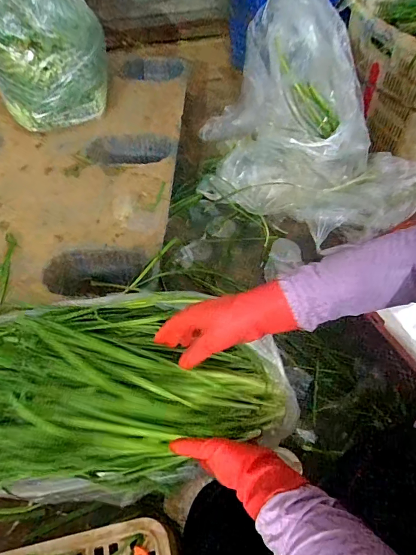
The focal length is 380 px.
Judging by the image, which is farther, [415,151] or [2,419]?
[415,151]

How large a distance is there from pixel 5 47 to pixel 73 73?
14.6 cm

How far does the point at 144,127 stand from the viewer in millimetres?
986

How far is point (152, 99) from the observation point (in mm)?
1056

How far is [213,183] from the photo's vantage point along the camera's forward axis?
100.1cm

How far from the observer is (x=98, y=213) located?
0.83 metres

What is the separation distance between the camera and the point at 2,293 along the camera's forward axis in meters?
0.72

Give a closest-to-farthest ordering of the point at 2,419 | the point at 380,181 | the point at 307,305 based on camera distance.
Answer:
the point at 307,305 < the point at 2,419 < the point at 380,181

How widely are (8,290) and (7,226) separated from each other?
16.7cm

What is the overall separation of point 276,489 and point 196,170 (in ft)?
3.02

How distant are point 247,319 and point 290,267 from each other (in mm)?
524

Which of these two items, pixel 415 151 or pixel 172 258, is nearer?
pixel 172 258

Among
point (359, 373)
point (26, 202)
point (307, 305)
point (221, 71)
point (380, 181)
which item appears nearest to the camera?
point (307, 305)

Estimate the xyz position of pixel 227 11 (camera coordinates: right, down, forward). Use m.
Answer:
(0.065, -0.920, 1.353)

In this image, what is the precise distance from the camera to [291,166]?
3.292ft

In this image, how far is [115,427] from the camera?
19.25 inches

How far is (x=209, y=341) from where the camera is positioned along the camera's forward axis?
442mm

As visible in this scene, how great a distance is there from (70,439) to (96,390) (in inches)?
2.66

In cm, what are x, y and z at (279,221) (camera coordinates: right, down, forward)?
(18.3, -14.3, 97.8)

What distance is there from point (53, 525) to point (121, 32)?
5.261 feet

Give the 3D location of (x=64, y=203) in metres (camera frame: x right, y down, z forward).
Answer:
(-0.328, -0.168, 0.864)

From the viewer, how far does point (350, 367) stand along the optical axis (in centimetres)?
78.6

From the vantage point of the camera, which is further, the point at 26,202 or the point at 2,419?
the point at 26,202
